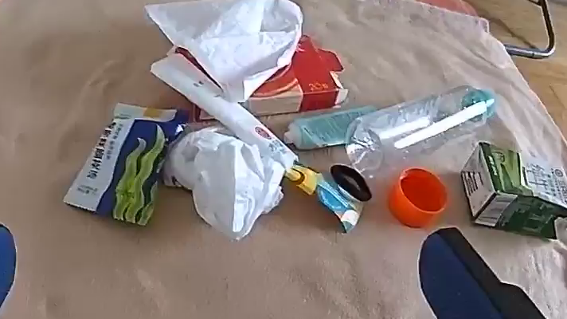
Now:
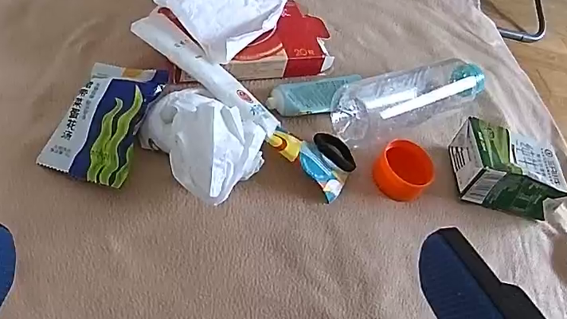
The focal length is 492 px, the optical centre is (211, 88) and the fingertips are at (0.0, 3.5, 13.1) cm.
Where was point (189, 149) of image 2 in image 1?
[211, 186]
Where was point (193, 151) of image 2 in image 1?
[215, 188]
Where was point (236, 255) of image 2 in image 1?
[260, 286]
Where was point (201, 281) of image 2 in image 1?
[228, 312]
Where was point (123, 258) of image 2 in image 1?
[154, 293]
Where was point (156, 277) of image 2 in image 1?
[186, 310]
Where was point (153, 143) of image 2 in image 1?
[176, 181]
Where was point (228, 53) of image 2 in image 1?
[245, 90]
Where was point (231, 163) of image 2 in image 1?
[252, 199]
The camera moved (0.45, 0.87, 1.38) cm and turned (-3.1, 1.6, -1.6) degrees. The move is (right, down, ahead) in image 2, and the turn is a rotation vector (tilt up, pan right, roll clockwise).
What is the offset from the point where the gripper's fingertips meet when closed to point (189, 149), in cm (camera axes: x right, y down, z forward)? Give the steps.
Same point in image 1: (211, 186)
Lens distortion: small
Without the rotation = (211, 186) rotated by (3.1, -1.6, 1.6) degrees = (195, 158)
Disparity in y = 158 - 149 = 9 px, too small to triangulate
Estimated depth ~ 29.2 cm
Right of the camera = (x - centre x) * depth / focal length = (189 - 211) * 29.2 / 492 = -1.3 cm
Down from the camera = (y - centre y) * depth / focal length = (149 - 88) * 29.2 / 492 = 3.6 cm
Offset = (right, down, depth) - fingertips = (-1.3, 3.6, 29.2) - (0.0, 3.5, 13.1) = (-1.3, 0.1, 16.1) cm
Between the fingers? no
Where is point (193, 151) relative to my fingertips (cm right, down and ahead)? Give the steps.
Same point in image 1: (215, 188)
Lens distortion: too large to triangulate
Estimated depth ~ 29.0 cm
Right of the camera = (x - centre x) * depth / focal length = (193 - 211) * 29.0 / 492 = -1.1 cm
Down from the camera = (y - centre y) * depth / focal length = (151 - 88) * 29.0 / 492 = 3.7 cm
Offset = (right, down, depth) - fingertips = (-1.1, 3.7, 29.0) - (0.0, 3.5, 13.1) = (-1.1, 0.2, 15.9) cm
Between the fingers? no
